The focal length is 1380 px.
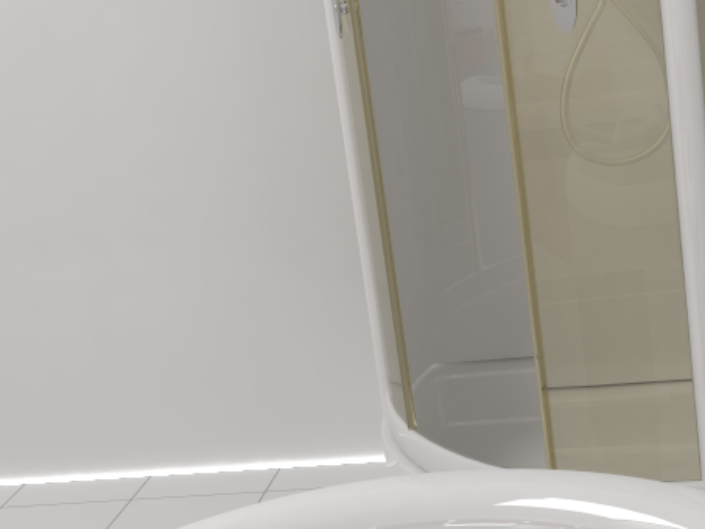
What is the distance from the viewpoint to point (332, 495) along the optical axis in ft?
5.15

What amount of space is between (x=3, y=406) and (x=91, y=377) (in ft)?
0.82

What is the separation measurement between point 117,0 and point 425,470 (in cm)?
132

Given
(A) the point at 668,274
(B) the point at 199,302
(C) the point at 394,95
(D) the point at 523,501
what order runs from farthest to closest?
1. (B) the point at 199,302
2. (C) the point at 394,95
3. (A) the point at 668,274
4. (D) the point at 523,501

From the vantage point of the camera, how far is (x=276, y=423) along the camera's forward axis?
3399 millimetres

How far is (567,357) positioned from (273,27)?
48.2 inches

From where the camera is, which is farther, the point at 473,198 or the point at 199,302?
the point at 199,302

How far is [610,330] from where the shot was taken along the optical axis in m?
2.23

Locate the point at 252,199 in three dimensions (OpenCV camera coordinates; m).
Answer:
(-0.23, -0.15, 3.26)

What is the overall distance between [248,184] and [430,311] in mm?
519

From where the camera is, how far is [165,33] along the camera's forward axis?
10.5 ft

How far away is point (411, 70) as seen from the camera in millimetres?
3071

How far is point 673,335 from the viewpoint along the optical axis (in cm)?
221

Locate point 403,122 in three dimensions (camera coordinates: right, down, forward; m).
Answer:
(0.12, -0.32, 3.11)

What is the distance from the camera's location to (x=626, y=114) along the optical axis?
2131 mm

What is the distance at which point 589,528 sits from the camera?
1.46m

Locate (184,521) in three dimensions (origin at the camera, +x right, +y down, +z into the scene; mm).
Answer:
(-378, 583, 3189)

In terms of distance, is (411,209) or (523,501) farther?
(411,209)

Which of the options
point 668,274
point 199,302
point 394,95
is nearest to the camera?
point 668,274

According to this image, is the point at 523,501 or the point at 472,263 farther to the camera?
the point at 472,263

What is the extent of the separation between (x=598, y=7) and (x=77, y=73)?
5.07 feet

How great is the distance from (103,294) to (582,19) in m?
1.67

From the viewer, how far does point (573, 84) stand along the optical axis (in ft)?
7.03
